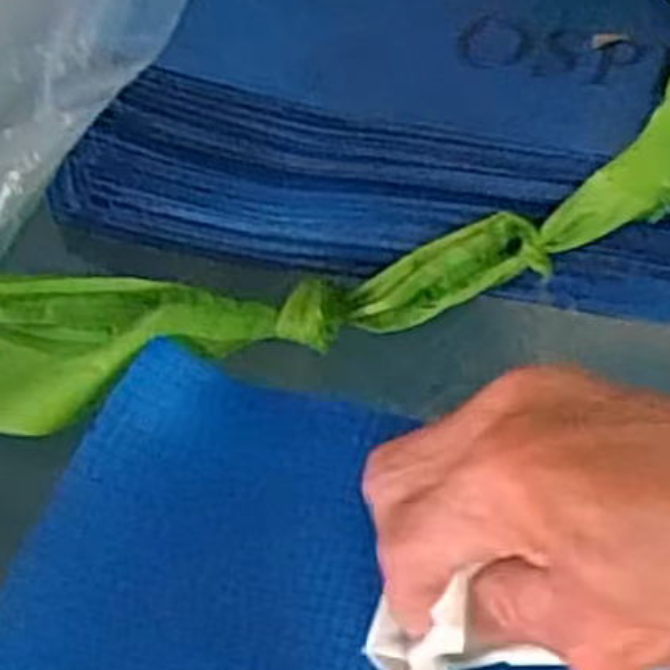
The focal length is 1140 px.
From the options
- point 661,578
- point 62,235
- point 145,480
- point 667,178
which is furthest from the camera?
point 62,235

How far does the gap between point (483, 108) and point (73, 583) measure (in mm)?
192

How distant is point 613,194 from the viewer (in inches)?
12.60

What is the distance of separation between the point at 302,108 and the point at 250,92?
0.058 ft

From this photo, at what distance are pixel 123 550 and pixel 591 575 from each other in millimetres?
152

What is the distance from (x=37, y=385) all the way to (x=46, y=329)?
35 millimetres

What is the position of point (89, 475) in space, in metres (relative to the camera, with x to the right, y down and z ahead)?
(-0.075, 0.043, 0.361)

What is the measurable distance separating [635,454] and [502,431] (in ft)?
0.102

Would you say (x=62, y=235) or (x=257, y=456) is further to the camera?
(x=62, y=235)

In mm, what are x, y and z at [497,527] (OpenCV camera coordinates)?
(38, 45, 271)

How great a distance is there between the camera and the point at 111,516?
0.357 m

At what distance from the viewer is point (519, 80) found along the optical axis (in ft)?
1.177

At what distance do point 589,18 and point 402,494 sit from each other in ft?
0.564

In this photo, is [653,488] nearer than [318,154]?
Yes

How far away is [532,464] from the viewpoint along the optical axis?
0.868ft

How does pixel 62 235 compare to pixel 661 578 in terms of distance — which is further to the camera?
pixel 62 235

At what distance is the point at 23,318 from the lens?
42.0 centimetres

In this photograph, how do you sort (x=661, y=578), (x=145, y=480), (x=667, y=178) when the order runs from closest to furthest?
(x=661, y=578), (x=667, y=178), (x=145, y=480)

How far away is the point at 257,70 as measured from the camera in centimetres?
36.2

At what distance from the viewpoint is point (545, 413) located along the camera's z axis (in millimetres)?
274

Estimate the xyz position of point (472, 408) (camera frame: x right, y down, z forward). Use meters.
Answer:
(0.035, 0.019, 0.289)

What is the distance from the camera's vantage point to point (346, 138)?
370mm

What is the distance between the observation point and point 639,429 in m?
0.269
